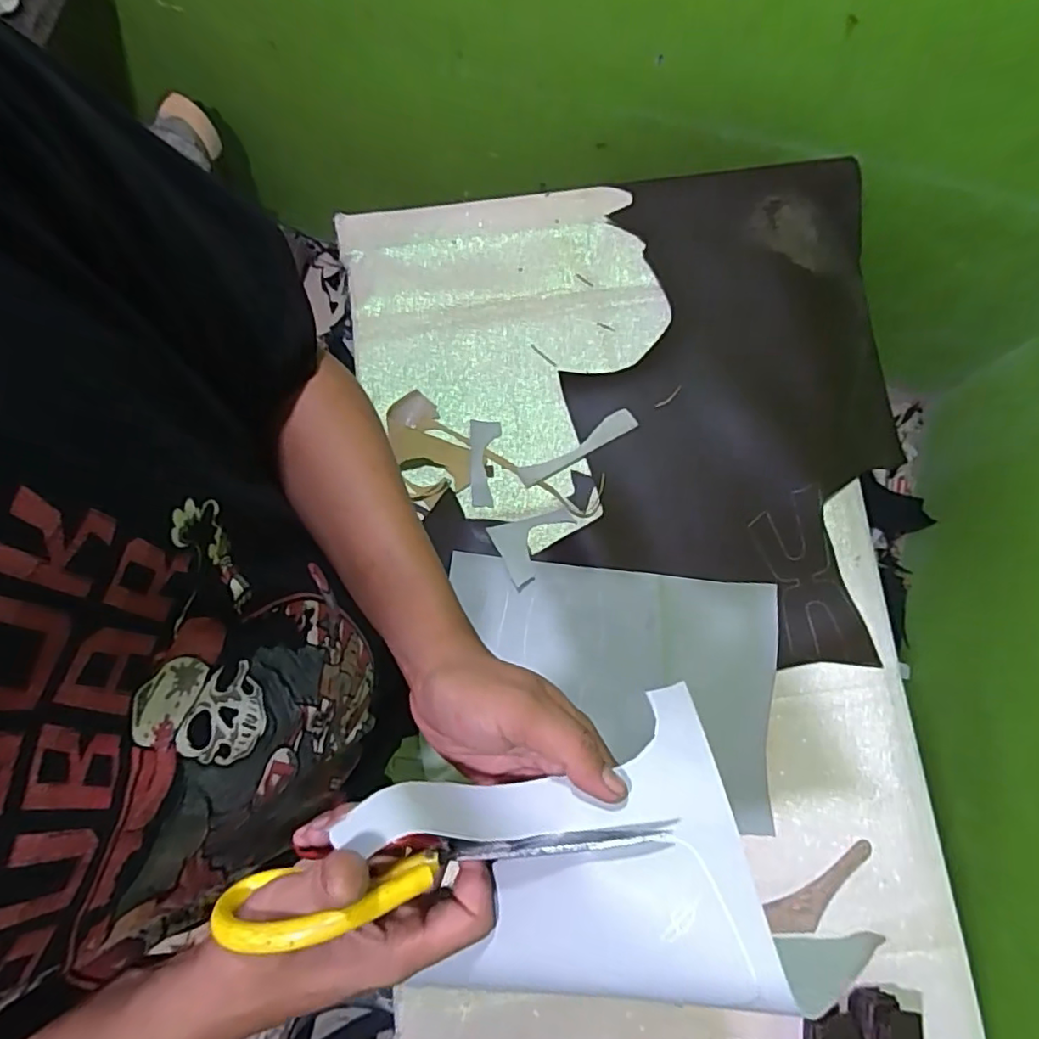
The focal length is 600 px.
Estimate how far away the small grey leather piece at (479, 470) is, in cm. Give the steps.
Edge pixels: (486, 421), (480, 507)
True span ~ 10.8 cm
Span in pixels = sqrt((486 - 480)**2 + (507 - 421)**2) = 86 px
Depth = focal length * true span / span in pixels = 600 * 10.8 / 86 = 75.3 cm
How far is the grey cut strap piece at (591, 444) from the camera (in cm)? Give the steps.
Edge pixels: (520, 481), (633, 416)
True span ~ 16.2 cm
Span in pixels = sqrt((633 - 520)**2 + (481 - 416)**2) = 130 px
Depth = focal length * true span / span in pixels = 600 * 16.2 / 130 = 74.8 cm
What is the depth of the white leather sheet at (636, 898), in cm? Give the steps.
Edge pixels: (330, 835), (880, 941)
True span ~ 26.8 cm
Span in pixels = sqrt((880 - 330)**2 + (941 - 835)**2) = 560 px
Depth = focal length * true span / span in pixels = 600 * 26.8 / 560 = 28.7 cm
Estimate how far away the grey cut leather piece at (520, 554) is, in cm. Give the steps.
Edge pixels: (501, 558), (575, 521)
True span ~ 10.1 cm
Span in pixels = sqrt((575 - 501)**2 + (558 - 521)**2) = 83 px
Depth = focal length * true span / span in pixels = 600 * 10.1 / 83 = 73.0 cm
